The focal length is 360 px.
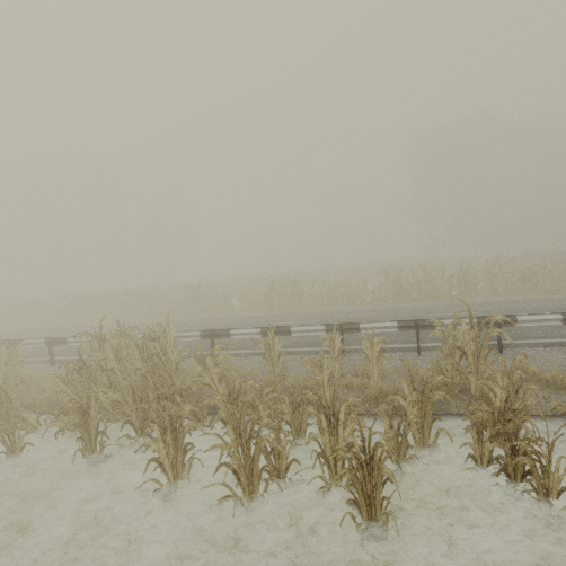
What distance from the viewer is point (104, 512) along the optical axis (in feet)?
19.4

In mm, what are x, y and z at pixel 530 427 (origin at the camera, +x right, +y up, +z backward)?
(4339, -2540, -6189)

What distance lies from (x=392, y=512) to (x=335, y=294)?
17171 mm

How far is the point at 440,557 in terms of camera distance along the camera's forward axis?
4.35m

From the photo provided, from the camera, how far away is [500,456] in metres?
4.71

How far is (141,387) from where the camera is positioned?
8.34m

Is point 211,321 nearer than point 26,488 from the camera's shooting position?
No

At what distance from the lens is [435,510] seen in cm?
512

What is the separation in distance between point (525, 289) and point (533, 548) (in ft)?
56.6

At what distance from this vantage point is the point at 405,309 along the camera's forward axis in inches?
603

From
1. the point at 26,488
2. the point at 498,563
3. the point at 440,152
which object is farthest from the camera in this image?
the point at 440,152

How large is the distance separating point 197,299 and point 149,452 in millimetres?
16426

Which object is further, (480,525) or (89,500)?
(89,500)

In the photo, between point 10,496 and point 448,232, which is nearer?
point 10,496

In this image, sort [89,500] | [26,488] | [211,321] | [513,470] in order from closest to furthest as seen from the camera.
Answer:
[513,470] < [89,500] < [26,488] < [211,321]

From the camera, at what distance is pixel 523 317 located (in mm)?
9162

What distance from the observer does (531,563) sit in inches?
163
